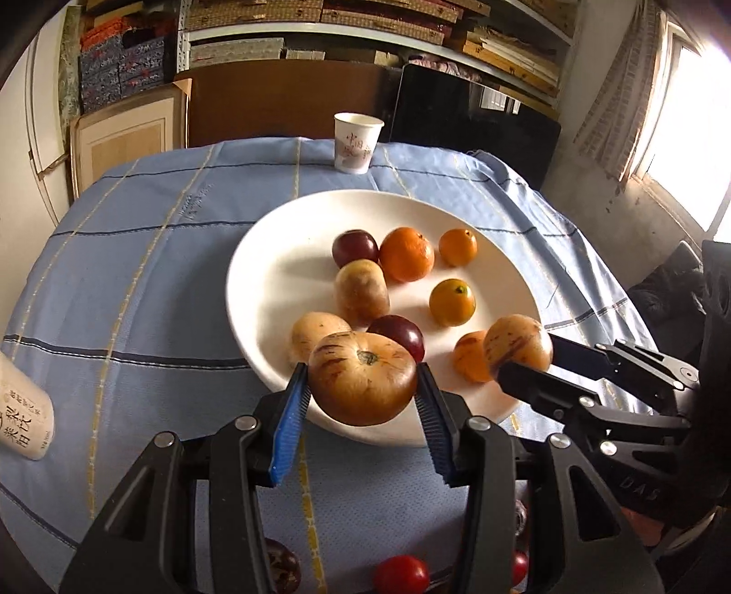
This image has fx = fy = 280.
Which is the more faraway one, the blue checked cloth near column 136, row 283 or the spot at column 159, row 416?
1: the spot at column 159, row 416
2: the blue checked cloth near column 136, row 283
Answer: 2
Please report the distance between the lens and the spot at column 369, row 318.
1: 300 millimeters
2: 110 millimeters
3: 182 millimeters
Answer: 3
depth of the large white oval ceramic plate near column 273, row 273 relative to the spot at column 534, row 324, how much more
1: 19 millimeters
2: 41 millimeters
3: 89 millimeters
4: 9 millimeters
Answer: 3
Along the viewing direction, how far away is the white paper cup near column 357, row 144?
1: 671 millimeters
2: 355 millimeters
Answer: 2
